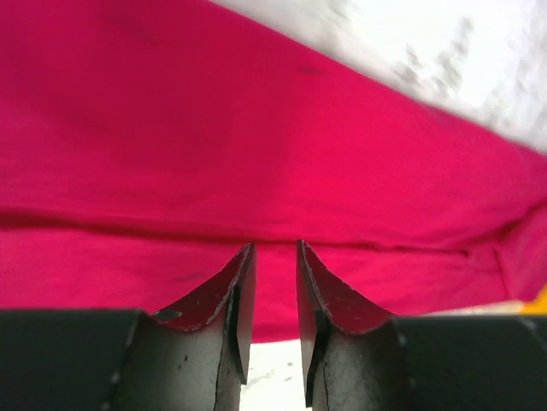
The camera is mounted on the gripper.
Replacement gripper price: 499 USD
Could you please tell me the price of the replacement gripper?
The replacement gripper costs 499 USD.
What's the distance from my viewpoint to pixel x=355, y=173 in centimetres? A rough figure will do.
Maybe 23 cm.
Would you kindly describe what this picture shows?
A dark two-fingered gripper is positioned over a large reddish-pink cloth with a fold in it, lying on a white surface with grey markings.
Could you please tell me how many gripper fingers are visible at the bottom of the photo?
Two gripper fingers
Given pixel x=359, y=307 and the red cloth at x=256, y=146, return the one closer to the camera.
Pixel x=359, y=307 is nearer.
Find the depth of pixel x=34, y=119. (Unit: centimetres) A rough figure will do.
14 cm or so.
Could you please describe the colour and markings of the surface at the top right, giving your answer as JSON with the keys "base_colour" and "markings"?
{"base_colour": "white", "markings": "blurry grey patches"}
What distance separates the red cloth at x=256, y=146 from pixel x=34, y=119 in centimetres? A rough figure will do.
Estimated: 10 cm.
